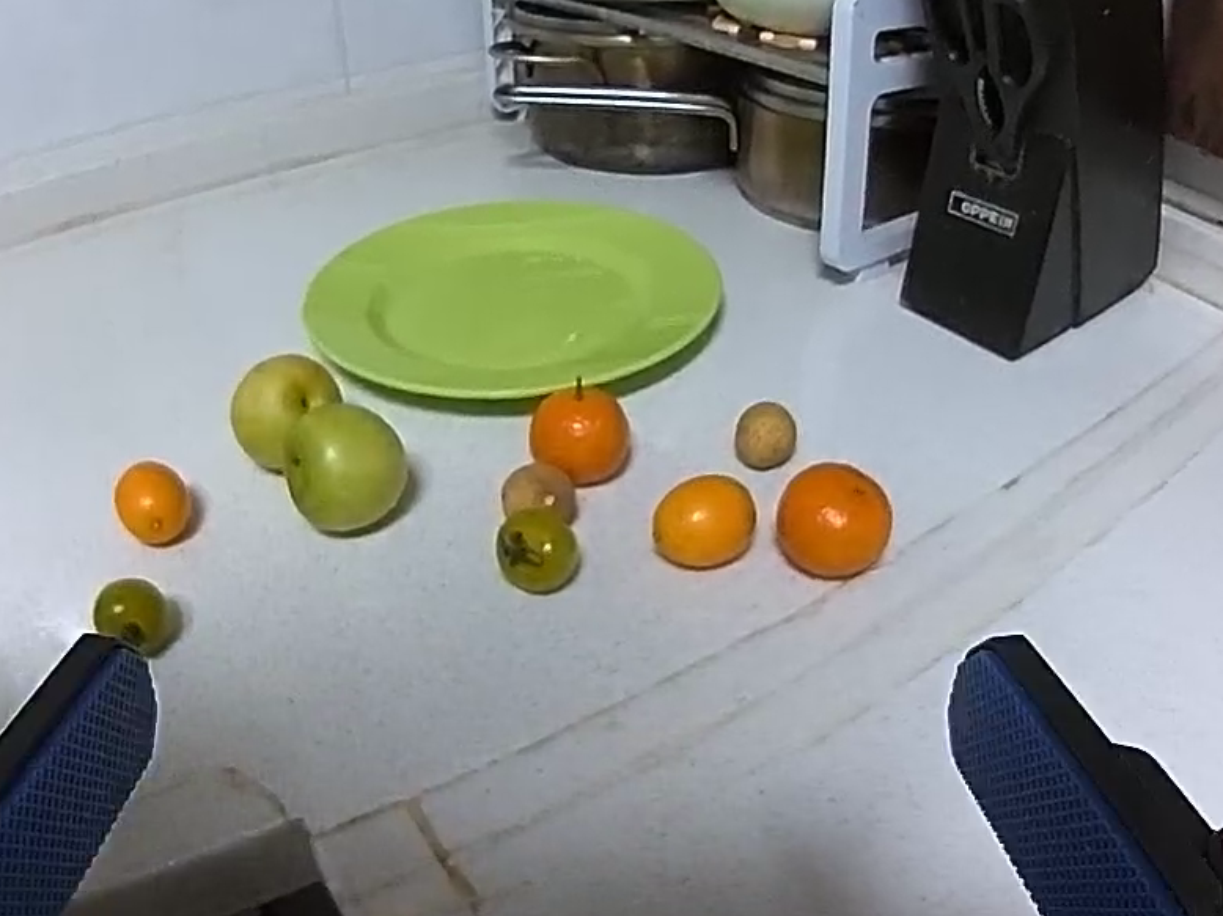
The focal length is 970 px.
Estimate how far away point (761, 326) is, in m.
0.51
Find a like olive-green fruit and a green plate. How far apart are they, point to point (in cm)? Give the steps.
Like olive-green fruit: at (535, 544), depth ≈ 33.3 cm
Green plate: at (508, 296), depth ≈ 53.5 cm
Gap in the image plane ≈ 9.9 cm
Depth gap = 53.5 − 33.3 = 20.2 cm
Total distance = √(gap in the image plane² + depth gap²) = √(9.9² + 20.2²) = 22.5 cm
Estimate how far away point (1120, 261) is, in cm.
48.6
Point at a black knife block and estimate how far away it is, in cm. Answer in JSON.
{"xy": [1041, 245], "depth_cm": 43.1}
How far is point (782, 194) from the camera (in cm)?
61.1
